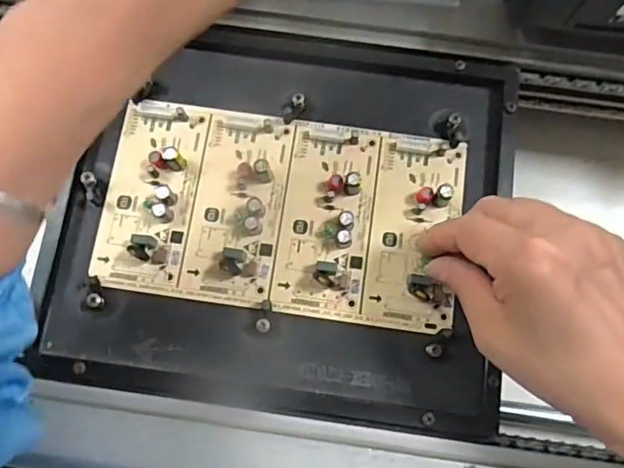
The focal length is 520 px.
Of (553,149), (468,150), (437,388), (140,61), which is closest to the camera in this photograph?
(140,61)

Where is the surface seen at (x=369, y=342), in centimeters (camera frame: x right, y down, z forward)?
(3.4, 6.6, 31.7)

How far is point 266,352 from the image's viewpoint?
31.3 centimetres

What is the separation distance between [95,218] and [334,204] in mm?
152

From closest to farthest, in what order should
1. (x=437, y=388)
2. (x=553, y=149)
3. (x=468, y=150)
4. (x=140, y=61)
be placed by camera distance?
(x=140, y=61) → (x=437, y=388) → (x=468, y=150) → (x=553, y=149)

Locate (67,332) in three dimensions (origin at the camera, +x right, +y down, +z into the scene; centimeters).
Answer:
(-14.8, 5.9, 31.5)

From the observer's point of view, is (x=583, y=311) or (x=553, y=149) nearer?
(x=583, y=311)

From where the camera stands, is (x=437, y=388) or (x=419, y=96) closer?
(x=437, y=388)

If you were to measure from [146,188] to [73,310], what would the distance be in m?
0.088

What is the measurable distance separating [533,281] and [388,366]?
116 millimetres

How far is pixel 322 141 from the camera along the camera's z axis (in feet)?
1.125

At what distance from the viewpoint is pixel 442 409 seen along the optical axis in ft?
0.998

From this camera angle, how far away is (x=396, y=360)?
315 millimetres

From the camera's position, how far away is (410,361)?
0.314m

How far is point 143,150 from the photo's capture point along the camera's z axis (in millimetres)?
340

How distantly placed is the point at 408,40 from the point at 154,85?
0.569ft

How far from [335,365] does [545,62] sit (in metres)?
0.241

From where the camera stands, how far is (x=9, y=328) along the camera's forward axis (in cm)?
23.3

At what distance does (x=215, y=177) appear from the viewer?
33.7 centimetres

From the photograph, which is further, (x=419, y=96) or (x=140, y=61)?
(x=419, y=96)

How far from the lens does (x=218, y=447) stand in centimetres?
29.6

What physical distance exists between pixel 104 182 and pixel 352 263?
167 millimetres

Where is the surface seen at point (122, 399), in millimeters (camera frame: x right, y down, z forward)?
(-111, 96, 304)
